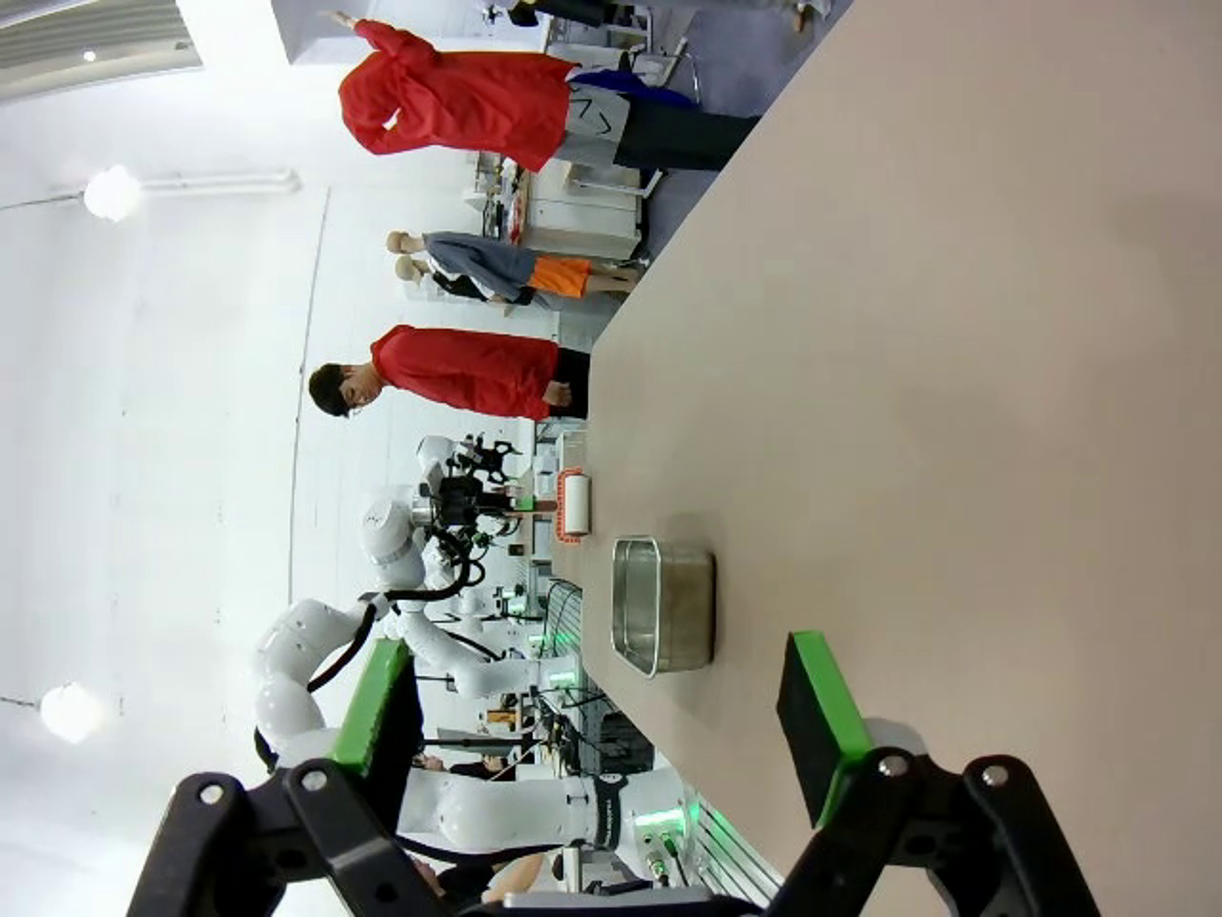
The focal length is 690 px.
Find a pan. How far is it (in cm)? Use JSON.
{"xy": [663, 608], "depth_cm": 57.4}
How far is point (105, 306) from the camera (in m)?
3.92
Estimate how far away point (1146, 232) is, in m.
0.19
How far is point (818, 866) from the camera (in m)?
0.08
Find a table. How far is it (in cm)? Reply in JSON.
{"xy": [957, 344], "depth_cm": 30.5}
